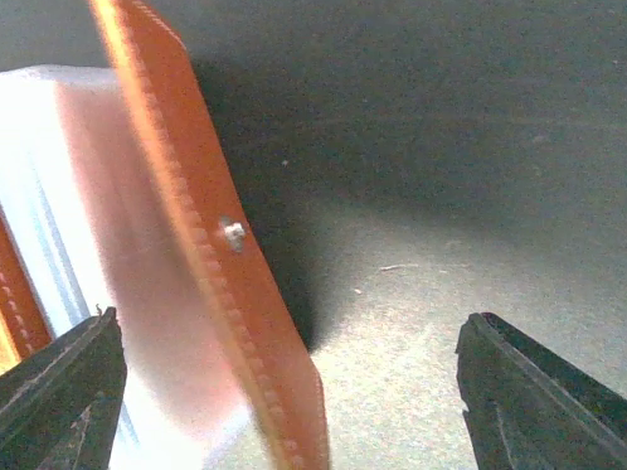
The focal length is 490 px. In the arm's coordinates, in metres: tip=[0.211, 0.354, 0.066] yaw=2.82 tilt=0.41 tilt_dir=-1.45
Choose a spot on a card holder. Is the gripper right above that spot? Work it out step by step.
Card holder: pixel (202, 211)
Going straight down, the gripper lands at: (291, 340)
Gap right in the image ≈ -0.014 m
Gap up in the image ≈ 0.027 m
Image right, in the arm's axes = (cos(yaw), sin(yaw)) = (cos(2.82), sin(2.82)) = (-0.949, 0.316)
Image up, in the arm's axes = (-sin(yaw), cos(yaw)) = (-0.316, -0.949)
Move = gap right × image right + gap up × image up = -0.014 × (-0.949, 0.316) + 0.027 × (-0.316, -0.949) = (0.005, -0.030) m
Target = tip + move = (0.211, 0.354) + (0.005, -0.030) = (0.216, 0.324) m
Length of the move = √(0.005² + (-0.030)²) = 0.030 m
Lined up (within 0.02 m)? 0.030 ≥ 0.02, so no
